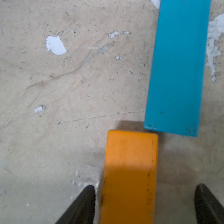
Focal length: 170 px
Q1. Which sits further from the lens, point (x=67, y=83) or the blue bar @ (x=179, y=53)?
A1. point (x=67, y=83)

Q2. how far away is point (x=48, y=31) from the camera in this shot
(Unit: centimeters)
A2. 12.8

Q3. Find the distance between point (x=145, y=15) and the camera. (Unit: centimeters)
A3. 10.9

